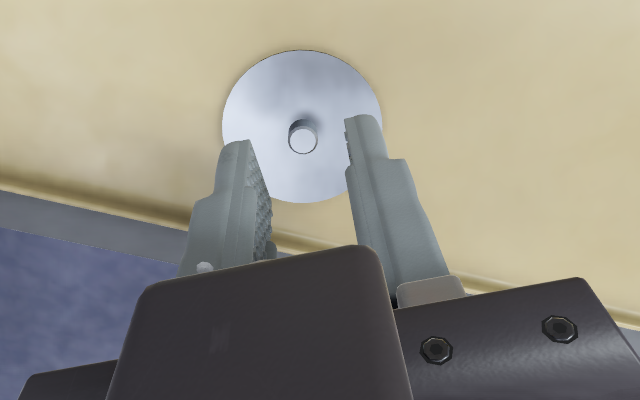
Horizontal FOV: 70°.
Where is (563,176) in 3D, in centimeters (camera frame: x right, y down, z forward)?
(11.8, -1.1, 22.0)

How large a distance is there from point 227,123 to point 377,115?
0.066 meters

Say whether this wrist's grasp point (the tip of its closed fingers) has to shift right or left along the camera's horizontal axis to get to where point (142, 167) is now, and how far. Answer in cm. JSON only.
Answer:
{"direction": "left", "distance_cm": 7.7}

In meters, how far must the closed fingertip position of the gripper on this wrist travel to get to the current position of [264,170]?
0.056

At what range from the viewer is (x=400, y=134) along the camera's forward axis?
206 millimetres

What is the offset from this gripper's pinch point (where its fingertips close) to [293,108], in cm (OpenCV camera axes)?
(-0.6, -2.7, 3.9)

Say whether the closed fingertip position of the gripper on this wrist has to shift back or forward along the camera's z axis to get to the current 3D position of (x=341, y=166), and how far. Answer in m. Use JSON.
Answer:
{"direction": "forward", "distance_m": 0.053}

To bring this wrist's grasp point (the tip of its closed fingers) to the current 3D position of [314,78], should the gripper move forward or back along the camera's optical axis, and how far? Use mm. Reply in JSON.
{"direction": "forward", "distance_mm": 33}

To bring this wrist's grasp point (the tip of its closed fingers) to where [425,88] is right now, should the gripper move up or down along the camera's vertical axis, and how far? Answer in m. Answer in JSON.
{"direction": "up", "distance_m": 0.035}

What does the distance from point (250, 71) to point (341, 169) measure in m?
0.060

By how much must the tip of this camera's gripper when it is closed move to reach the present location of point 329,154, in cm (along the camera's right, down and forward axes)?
(0.9, -0.8, 5.0)

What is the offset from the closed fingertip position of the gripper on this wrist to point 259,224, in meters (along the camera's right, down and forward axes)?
(-0.013, 0.020, -0.019)

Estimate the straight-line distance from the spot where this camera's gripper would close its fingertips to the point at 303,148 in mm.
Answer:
39

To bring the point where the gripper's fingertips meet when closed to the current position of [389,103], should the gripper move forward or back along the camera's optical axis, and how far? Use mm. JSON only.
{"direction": "forward", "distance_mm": 42}

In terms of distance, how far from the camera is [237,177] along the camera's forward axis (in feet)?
0.436

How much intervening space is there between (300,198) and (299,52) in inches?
2.66

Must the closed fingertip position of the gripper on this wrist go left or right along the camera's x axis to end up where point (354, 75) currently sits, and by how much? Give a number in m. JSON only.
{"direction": "right", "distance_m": 0.020}

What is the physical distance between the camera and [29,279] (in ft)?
4.000

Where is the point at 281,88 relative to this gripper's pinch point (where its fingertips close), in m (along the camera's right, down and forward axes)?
(-0.011, -0.034, 0.035)

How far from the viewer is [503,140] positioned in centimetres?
21.0
